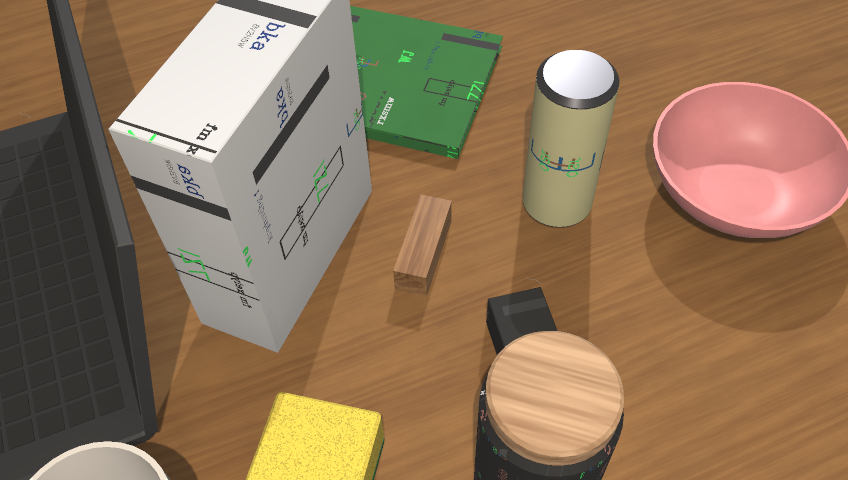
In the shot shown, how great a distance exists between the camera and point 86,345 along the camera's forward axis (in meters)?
0.574

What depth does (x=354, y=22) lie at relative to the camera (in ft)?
2.486

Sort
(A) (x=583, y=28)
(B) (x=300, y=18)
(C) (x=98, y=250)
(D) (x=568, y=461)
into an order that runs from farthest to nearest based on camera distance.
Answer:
(A) (x=583, y=28) > (C) (x=98, y=250) > (B) (x=300, y=18) > (D) (x=568, y=461)

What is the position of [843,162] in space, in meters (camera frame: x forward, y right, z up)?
(0.617, 0.305, 0.056)

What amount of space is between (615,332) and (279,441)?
0.239 meters

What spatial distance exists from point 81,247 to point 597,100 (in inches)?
15.05

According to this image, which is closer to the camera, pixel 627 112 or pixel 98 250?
pixel 98 250

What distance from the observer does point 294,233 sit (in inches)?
21.36

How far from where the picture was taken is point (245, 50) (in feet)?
1.519

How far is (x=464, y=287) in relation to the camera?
60.8cm

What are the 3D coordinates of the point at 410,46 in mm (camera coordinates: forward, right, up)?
(738, -12, 169)

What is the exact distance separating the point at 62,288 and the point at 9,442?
114 mm

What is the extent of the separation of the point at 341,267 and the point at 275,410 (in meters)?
0.138

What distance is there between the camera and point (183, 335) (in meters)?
0.591

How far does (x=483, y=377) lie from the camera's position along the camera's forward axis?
567mm

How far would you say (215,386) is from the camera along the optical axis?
56.8 centimetres

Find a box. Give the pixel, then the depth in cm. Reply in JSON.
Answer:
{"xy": [252, 158], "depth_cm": 45.7}

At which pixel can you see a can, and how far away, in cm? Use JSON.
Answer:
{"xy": [568, 136], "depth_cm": 55.1}

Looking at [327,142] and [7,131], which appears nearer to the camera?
[327,142]
